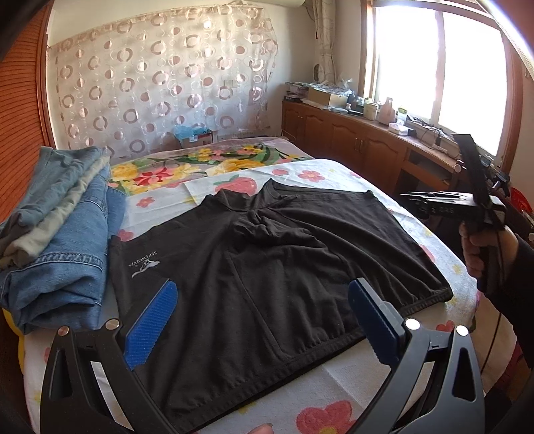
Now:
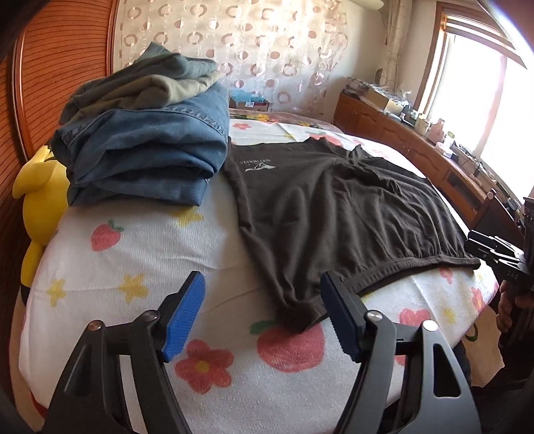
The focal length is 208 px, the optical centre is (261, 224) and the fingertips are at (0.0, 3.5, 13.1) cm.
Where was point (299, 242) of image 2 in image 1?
[167, 365]
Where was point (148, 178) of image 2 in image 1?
[55, 315]
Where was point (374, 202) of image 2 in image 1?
[275, 273]
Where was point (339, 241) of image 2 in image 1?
[212, 351]
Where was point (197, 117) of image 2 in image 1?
[60, 261]
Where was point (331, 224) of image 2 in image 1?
[204, 332]
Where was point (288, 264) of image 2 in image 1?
[153, 390]
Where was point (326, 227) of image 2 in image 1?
[197, 338]
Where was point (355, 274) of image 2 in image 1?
[224, 392]
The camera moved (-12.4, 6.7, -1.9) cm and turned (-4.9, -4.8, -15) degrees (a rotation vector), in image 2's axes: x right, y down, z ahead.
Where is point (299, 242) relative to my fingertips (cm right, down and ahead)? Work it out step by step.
Same point in image 1: (167, 365)
Lens distortion: too large to triangulate
Estimated depth ≈ 16.8 cm
Right of the camera = (x − centre x) × depth ÷ focal length = (299 − 261) × 16.8 ÷ 208 = 3.1 cm
Down from the camera = (y − centre y) × depth ÷ focal length = (242 − 224) × 16.8 ÷ 208 = 1.5 cm
Offset = (right, down, depth) − fingertips = (3.1, 1.5, 16.8) − (0.0, 3.5, 13.1) = (3.1, -2.0, 3.7) cm
Between the fingers? no
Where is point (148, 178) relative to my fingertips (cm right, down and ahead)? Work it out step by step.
Same point in image 1: (55, 315)
Lens distortion: too large to triangulate
Estimated depth ≈ 15.8 cm
Right of the camera ≈ -9.9 cm
Down from the camera ≈ -4.1 cm
Offset = (right, down, depth) − fingertips = (-9.9, -4.1, 15.8) − (0.0, 3.5, 13.1) = (-9.9, -7.6, 2.7) cm
Between the fingers? no
